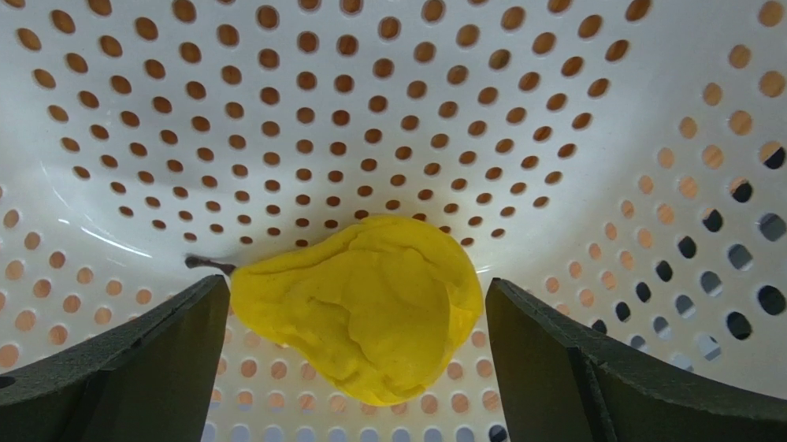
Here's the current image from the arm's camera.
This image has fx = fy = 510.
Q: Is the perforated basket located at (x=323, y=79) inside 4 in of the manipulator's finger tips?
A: Yes.
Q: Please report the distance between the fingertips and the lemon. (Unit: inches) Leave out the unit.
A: 0.3
